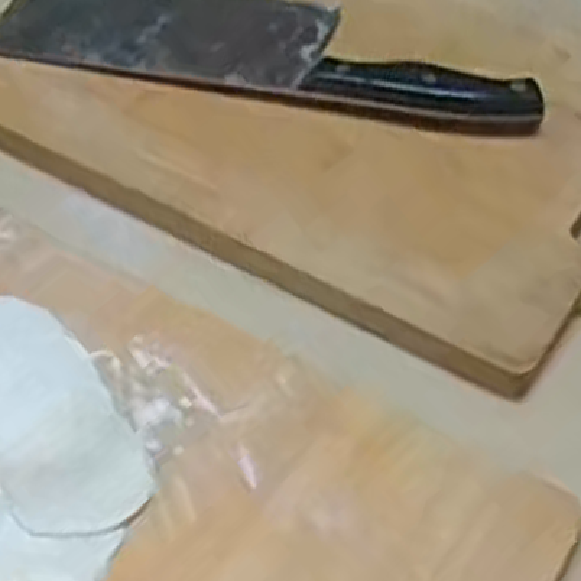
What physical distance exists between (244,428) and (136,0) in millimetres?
284

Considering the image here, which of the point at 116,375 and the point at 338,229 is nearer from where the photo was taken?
the point at 116,375

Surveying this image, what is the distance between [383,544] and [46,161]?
0.269 metres

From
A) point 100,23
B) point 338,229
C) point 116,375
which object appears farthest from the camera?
point 100,23

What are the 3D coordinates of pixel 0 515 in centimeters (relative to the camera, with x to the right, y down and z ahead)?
(-11.2, 8.7, 43.8)

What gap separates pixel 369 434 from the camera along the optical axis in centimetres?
47.1

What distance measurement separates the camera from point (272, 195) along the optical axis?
1.824 feet

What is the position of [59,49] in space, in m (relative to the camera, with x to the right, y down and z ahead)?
(-0.123, -0.129, 0.618)

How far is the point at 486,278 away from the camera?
53.1cm

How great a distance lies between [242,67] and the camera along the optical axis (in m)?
0.608

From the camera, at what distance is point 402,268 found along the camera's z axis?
537 millimetres

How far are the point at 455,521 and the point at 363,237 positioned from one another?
0.519ft

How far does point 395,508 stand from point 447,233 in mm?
155

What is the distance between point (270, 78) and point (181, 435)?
0.709 feet

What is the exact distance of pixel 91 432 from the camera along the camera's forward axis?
46.0cm

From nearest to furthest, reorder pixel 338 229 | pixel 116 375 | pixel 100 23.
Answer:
pixel 116 375 → pixel 338 229 → pixel 100 23

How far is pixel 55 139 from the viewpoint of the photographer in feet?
1.908

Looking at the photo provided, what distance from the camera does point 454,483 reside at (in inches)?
17.74

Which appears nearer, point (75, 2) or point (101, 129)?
point (101, 129)

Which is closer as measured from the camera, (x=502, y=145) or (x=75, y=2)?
(x=502, y=145)

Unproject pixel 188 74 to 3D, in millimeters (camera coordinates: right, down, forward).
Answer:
(-53, -113, 607)

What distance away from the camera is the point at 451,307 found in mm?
521

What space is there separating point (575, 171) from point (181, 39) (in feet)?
0.715
